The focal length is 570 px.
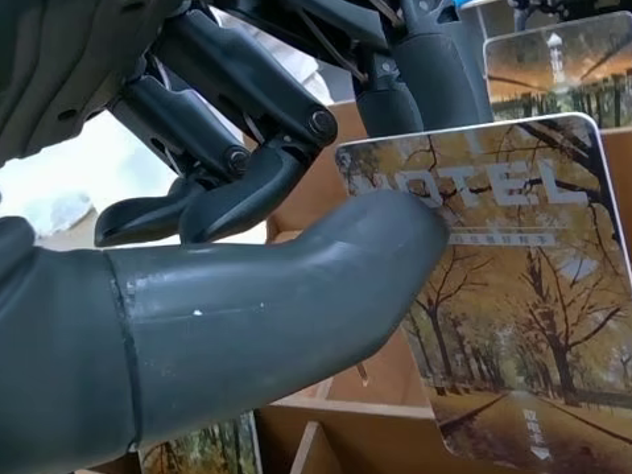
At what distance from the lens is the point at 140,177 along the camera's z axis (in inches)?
25.21

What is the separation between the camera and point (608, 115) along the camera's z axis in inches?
7.14

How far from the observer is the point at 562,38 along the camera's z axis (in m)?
0.17

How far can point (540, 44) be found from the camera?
0.589ft
